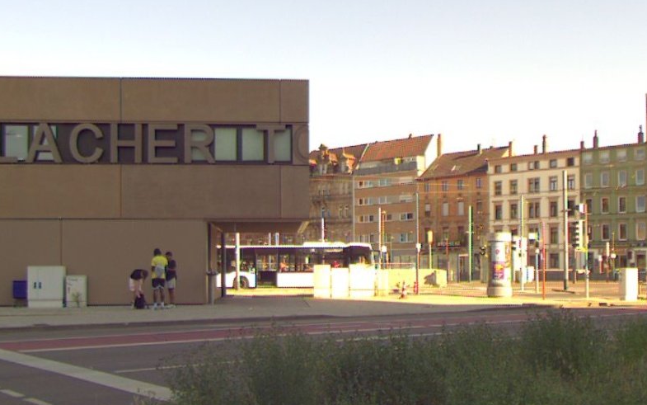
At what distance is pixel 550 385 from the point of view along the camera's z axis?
778 cm

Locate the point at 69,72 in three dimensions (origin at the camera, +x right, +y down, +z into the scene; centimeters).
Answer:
(-862, -419, 2798)

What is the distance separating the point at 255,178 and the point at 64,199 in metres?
6.48

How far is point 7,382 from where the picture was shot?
9.44m

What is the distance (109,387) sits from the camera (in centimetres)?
919

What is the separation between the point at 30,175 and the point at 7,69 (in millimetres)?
3503

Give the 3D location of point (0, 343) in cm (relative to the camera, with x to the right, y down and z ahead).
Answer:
(-533, 223, 1339)

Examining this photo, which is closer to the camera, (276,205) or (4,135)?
(276,205)

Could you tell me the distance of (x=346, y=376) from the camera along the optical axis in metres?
8.01

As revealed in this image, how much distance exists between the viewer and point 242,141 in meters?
28.5

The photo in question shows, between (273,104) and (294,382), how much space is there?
71.5 ft

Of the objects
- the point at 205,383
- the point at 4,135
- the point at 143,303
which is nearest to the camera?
the point at 205,383

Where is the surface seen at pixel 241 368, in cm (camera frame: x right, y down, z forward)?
(-72, 139, 705)

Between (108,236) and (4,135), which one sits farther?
(4,135)

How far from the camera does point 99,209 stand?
2773 cm

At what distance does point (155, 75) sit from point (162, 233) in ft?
17.0

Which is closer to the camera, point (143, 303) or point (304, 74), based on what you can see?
point (143, 303)

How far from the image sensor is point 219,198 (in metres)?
28.1

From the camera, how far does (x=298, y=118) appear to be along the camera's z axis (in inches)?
1118

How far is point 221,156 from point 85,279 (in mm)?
6110

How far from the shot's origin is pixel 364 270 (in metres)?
36.9

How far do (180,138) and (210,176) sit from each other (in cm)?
162

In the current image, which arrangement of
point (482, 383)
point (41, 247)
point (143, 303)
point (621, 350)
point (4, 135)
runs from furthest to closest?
point (4, 135), point (41, 247), point (143, 303), point (621, 350), point (482, 383)
